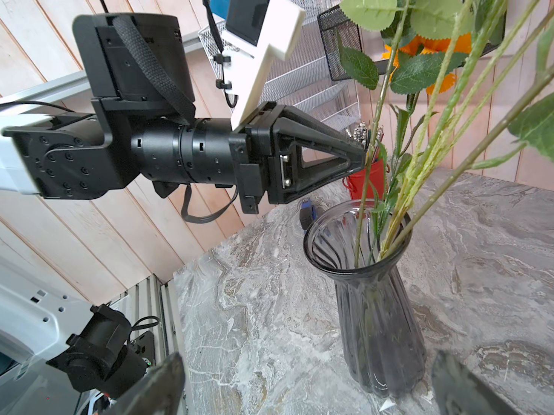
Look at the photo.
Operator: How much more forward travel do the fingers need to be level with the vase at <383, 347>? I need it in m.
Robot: 0.131 meters
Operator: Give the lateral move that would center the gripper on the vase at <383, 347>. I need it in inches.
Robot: right by 3.1 inches
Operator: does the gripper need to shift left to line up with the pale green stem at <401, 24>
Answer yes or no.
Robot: no
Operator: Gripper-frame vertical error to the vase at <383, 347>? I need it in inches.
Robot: down by 6.0 inches
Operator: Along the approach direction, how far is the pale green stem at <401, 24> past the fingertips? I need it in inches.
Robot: 7.0 inches
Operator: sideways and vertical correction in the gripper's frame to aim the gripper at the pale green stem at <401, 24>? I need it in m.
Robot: right by 0.069 meters; up by 0.129 meters
